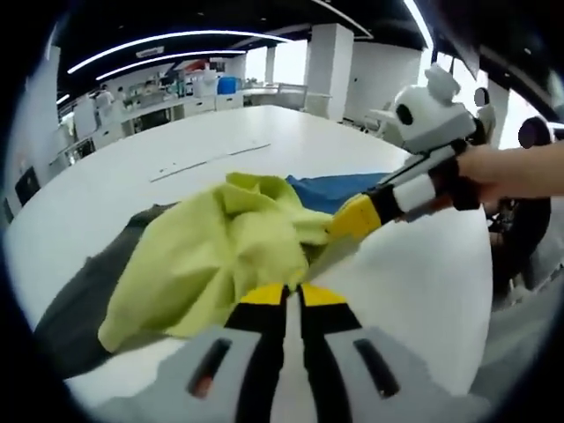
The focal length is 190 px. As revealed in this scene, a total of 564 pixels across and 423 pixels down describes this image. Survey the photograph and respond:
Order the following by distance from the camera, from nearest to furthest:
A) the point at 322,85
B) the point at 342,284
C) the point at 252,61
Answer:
the point at 342,284 → the point at 322,85 → the point at 252,61

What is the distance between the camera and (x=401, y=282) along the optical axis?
0.549 ft

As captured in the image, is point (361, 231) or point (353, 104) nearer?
point (361, 231)

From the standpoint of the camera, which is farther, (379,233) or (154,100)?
(154,100)

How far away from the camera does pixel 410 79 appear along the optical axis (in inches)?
119.60

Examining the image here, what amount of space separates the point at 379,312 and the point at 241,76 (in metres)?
7.457

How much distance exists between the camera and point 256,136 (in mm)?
496

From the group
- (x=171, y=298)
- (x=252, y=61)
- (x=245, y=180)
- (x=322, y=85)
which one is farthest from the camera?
(x=252, y=61)

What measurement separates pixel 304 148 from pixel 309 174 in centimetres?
13.5

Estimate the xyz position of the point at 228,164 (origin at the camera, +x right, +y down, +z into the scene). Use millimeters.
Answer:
(-123, -84, 349)

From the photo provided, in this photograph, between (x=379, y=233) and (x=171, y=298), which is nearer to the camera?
(x=171, y=298)

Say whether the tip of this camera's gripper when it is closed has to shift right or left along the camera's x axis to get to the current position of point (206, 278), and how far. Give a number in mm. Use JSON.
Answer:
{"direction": "left", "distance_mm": 63}

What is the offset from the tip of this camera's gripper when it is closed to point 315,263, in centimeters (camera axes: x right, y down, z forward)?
(2.7, 0.7, 5.9)

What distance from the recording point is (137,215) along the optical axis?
196 mm

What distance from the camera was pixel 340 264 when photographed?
0.184m

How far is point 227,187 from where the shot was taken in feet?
0.615

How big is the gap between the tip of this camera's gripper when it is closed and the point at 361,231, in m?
0.069

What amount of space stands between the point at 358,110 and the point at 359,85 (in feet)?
2.503

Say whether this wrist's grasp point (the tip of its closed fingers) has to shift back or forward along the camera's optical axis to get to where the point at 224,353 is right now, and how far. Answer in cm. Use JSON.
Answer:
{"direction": "back", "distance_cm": 7.4}

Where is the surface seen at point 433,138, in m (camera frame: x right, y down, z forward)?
(0.123, -0.058, 0.118)

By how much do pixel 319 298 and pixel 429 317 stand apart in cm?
15.4

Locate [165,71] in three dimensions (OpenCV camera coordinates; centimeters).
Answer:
(-397.3, -426.0, 366.7)

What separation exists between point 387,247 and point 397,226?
0.058 metres

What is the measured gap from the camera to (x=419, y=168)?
120 mm

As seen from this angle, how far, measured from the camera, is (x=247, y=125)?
58.6 centimetres

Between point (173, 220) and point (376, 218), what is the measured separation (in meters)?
0.167

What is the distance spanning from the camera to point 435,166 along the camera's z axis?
4.24 inches
